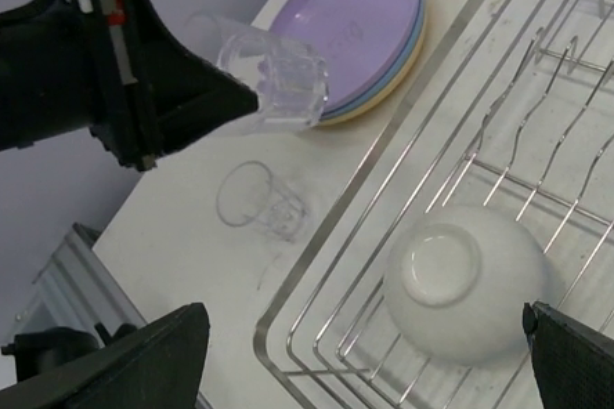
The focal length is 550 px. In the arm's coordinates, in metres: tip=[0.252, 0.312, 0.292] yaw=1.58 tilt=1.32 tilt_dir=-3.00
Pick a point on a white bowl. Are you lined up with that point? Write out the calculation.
White bowl: pixel (462, 274)
Where the gripper would land if lowered straight down: (554, 403)
Error right in the image: about -0.029 m
Error up in the image: about 0.070 m
Image right, in the arm's axes = (cos(yaw), sin(yaw)) = (cos(1.58), sin(1.58)) = (-0.009, 1.000)
Image up, in the arm's axes = (-sin(yaw), cos(yaw)) = (-1.000, -0.009)
Move = error right * image right + error up * image up = -0.029 * (-0.009, 1.000) + 0.070 * (-1.000, -0.009) = (-0.070, -0.030) m
New position = tip + move = (0.252, 0.312) + (-0.070, -0.030) = (0.182, 0.282) m
Length of the move = sqrt((-0.070)^2 + (-0.030)^2) = 0.076 m
Lined up (within 0.02 m)? 0.076 >= 0.02, so no
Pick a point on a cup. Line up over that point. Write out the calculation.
Cup: pixel (253, 195)
Where the gripper would land if lowered straight down: (554, 403)
Error right in the image: about -0.277 m
Error up in the image: about 0.226 m
Image right, in the arm's axes = (cos(yaw), sin(yaw)) = (cos(1.58), sin(1.58)) = (-0.009, 1.000)
Image up, in the arm's axes = (-sin(yaw), cos(yaw)) = (-1.000, -0.009)
Move = error right * image right + error up * image up = -0.277 * (-0.009, 1.000) + 0.226 * (-1.000, -0.009) = (-0.224, -0.279) m
New position = tip + move = (0.252, 0.312) + (-0.224, -0.279) = (0.028, 0.033) m
Length of the move = sqrt((-0.224)^2 + (-0.279)^2) = 0.358 m
Lined up already (within 0.02 m)? 0.358 >= 0.02, so no
